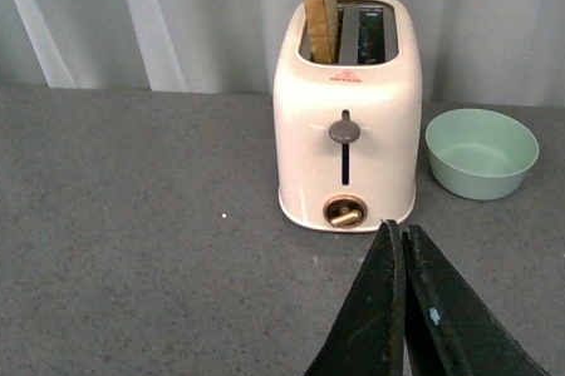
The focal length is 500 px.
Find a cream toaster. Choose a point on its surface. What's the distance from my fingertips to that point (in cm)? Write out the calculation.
Where the fingertips would meet: at (396, 241), depth ≈ 10.2 cm
Cream toaster: at (348, 113), depth ≈ 39.3 cm
Forward = object depth − fingertip depth = 39.3 − 10.2 = 29.1 cm
Right of the fingertips ≈ -1.2 cm
Down from the fingertips ≈ -3.9 cm
Straight-line distance = √(forward² + right² + down²) = √(29.1² + (-1.2)² + (-3.9)²) = 29.4 cm
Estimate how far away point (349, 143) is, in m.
0.41
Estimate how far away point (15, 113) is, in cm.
66.6
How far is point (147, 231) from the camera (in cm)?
48.9
